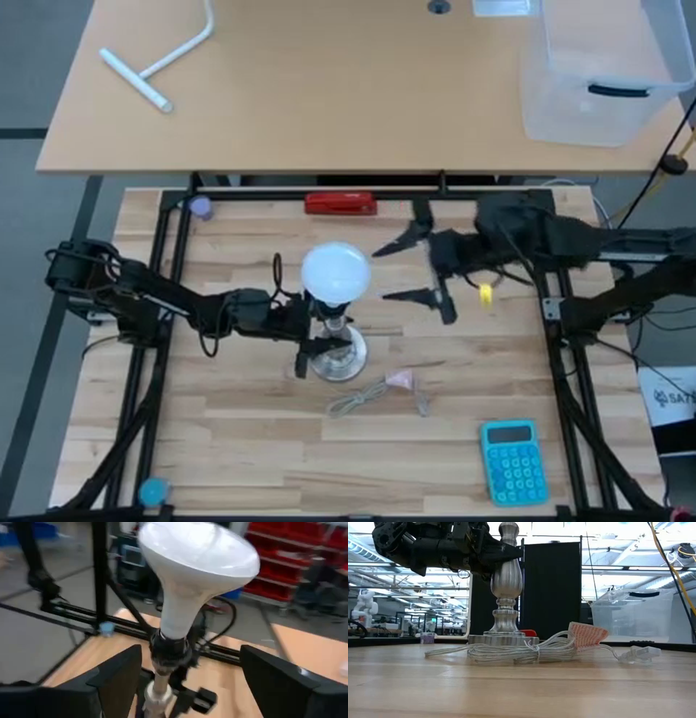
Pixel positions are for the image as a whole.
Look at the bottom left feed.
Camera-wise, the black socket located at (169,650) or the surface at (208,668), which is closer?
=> black socket located at (169,650)
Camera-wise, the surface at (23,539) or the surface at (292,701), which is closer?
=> surface at (292,701)
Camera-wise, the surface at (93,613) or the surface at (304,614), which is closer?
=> surface at (93,613)
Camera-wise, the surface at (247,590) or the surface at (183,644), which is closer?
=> surface at (183,644)
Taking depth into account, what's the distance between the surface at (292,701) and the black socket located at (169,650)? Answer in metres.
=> 0.133
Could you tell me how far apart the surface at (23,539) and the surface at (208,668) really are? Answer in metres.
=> 0.716
